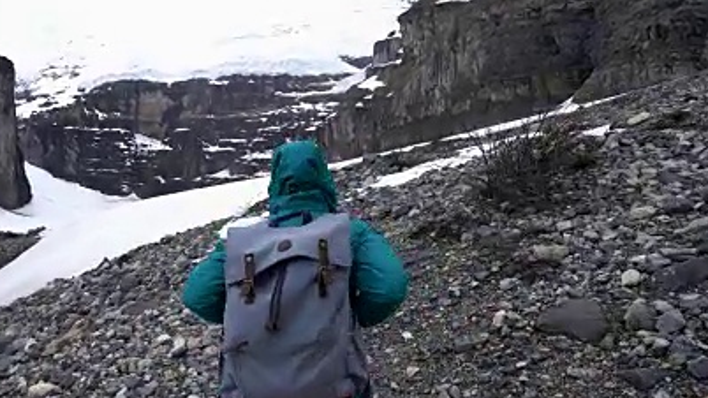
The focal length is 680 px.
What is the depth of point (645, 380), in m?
3.73
